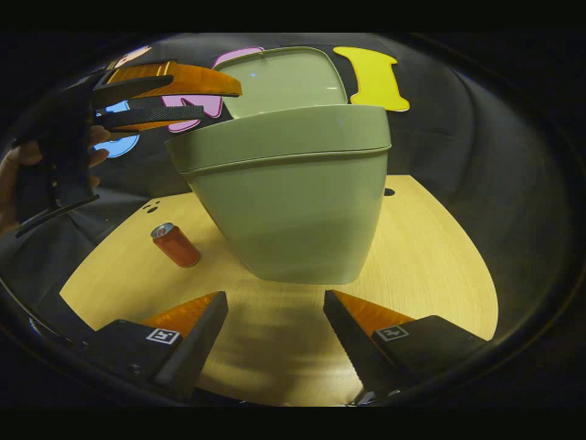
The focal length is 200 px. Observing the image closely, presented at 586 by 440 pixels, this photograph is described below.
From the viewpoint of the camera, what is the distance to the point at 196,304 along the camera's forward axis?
0.111 m

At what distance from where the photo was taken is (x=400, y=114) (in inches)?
16.39

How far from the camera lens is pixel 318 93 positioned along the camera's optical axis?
251mm

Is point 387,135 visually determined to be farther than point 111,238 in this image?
No

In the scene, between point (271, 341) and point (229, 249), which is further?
point (229, 249)

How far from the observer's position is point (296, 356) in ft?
0.641

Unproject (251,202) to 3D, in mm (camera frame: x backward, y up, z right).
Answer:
(-184, 19, -40)

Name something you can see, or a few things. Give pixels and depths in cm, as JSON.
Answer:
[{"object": "wooden table", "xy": [431, 256], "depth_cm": 29.6}, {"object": "pale green bin", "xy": [296, 201], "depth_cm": 17.6}, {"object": "red pop can", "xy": [177, 244], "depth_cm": 33.4}]

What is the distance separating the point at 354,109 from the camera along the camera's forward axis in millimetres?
112

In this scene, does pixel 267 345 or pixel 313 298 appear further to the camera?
pixel 313 298

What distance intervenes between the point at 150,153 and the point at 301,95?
1.983 feet

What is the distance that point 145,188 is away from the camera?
0.726m

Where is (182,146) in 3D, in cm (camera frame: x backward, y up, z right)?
(-14.3, 7.8, -9.9)

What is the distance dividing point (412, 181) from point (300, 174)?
59.9 cm

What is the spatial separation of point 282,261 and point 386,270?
185mm

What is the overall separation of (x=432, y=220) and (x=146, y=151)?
937 mm

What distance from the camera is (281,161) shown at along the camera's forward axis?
0.147m

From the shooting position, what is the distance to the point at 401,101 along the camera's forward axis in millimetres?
378
